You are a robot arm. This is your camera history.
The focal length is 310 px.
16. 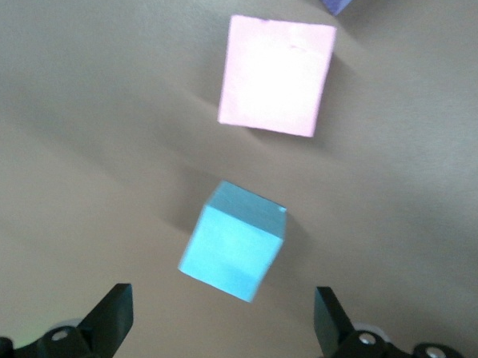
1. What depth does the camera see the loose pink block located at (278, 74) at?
18.3 cm
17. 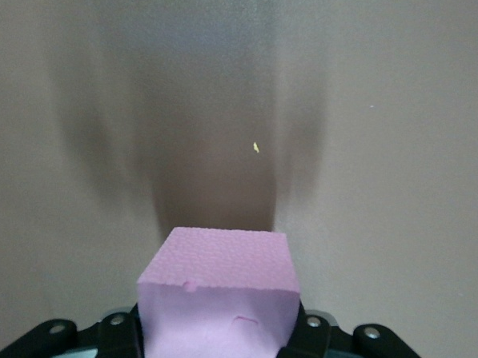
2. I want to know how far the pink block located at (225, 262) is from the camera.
12.6 cm
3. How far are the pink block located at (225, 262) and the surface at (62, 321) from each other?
6.3 cm
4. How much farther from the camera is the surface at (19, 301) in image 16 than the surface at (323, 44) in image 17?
19.6 cm
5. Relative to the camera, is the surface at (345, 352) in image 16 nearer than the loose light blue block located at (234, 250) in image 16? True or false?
true
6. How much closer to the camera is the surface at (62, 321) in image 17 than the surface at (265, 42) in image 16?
6.9 cm
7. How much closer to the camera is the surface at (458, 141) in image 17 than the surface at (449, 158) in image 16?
5.8 cm
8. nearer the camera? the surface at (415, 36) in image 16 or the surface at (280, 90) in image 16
the surface at (280, 90) in image 16
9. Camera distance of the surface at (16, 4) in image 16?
26.0 cm
